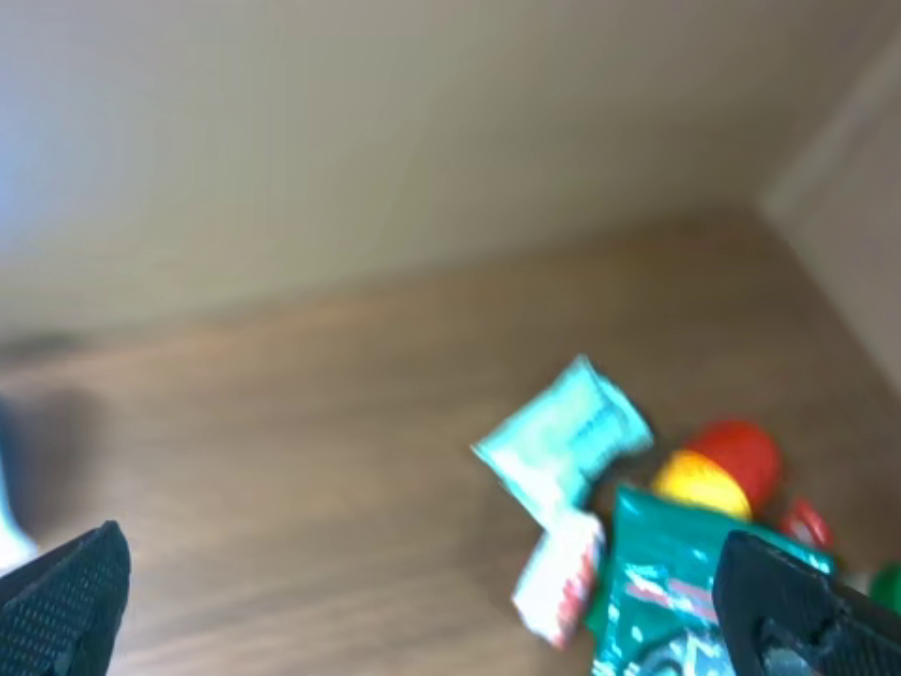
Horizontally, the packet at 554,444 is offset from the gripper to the right.
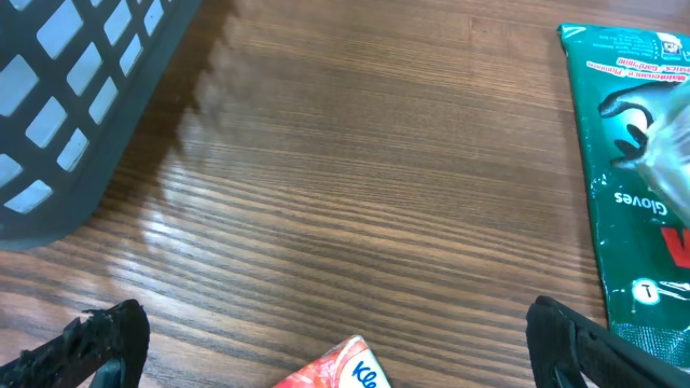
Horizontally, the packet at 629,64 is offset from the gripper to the right.
